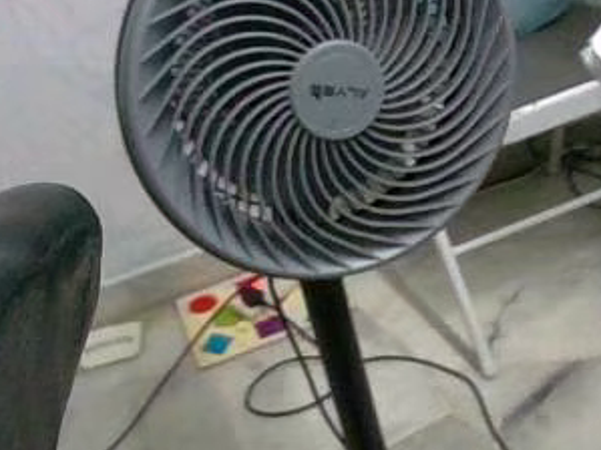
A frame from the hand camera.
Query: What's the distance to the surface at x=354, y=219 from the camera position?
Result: 55.3 centimetres.
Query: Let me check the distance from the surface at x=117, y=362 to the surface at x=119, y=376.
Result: 3.2 centimetres.
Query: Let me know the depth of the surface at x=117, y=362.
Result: 131.6 centimetres.
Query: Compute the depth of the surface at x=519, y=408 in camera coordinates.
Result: 109.1 centimetres.
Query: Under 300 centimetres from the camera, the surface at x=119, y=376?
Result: Yes.
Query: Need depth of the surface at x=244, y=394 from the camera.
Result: 120.8 centimetres.
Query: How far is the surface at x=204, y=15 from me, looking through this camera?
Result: 48.1 centimetres.
